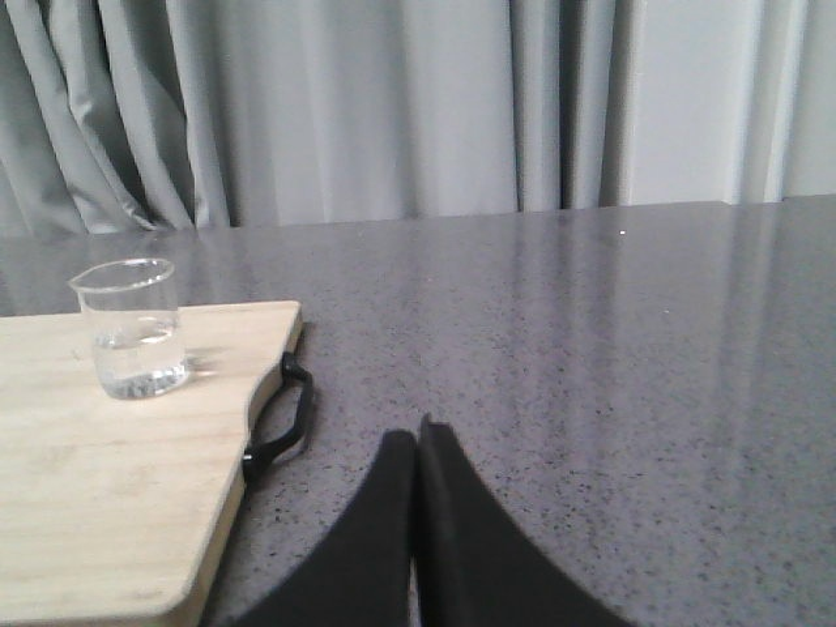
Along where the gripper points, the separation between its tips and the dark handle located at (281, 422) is 0.193 metres.
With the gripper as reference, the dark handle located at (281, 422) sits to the left.
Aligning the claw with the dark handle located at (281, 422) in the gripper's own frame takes 0.072 metres left and 0.107 metres down.
